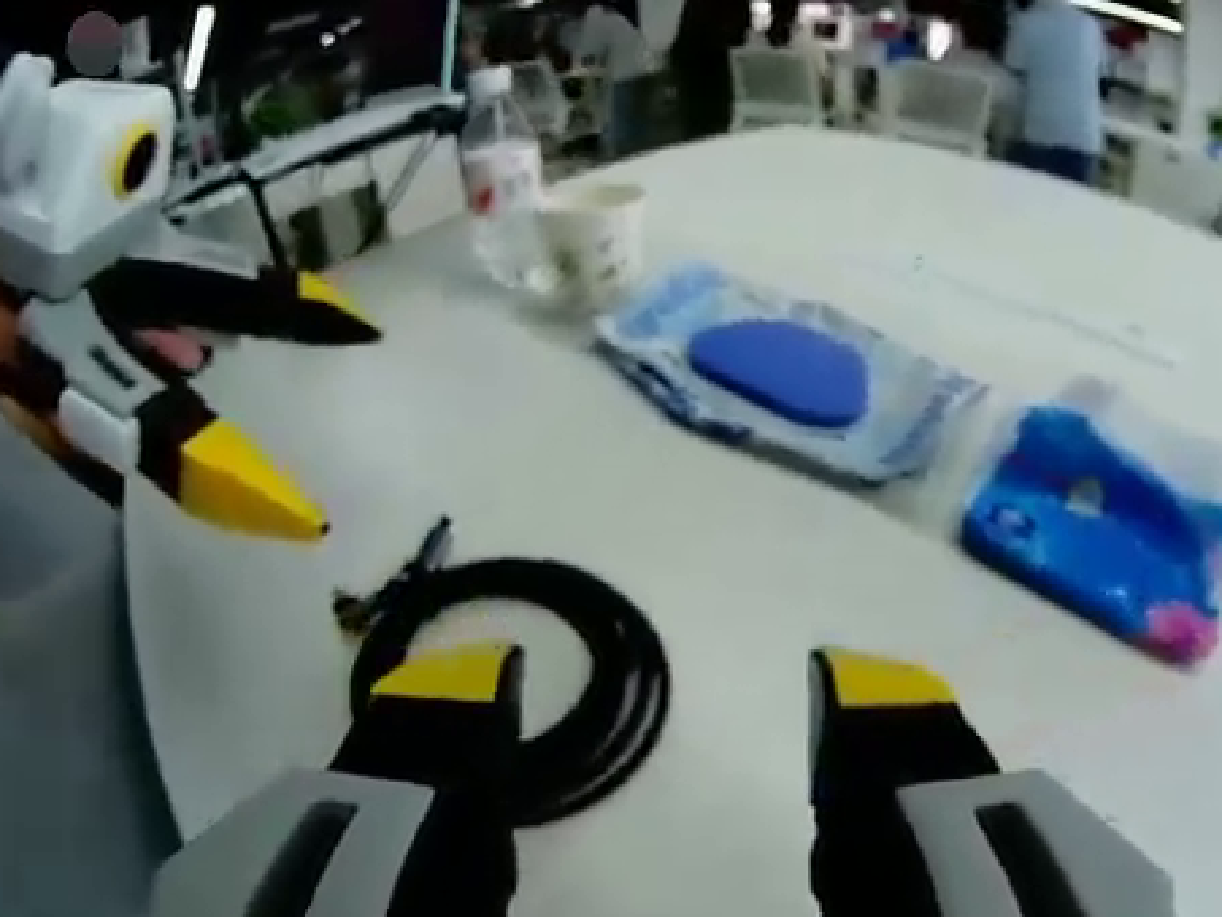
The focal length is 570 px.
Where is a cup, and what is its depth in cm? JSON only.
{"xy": [590, 220], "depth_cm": 34.0}
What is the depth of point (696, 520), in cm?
23.4
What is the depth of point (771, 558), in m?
0.21
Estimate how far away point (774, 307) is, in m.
0.36
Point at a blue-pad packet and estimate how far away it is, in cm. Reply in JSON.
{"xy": [920, 396], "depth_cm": 26.6}
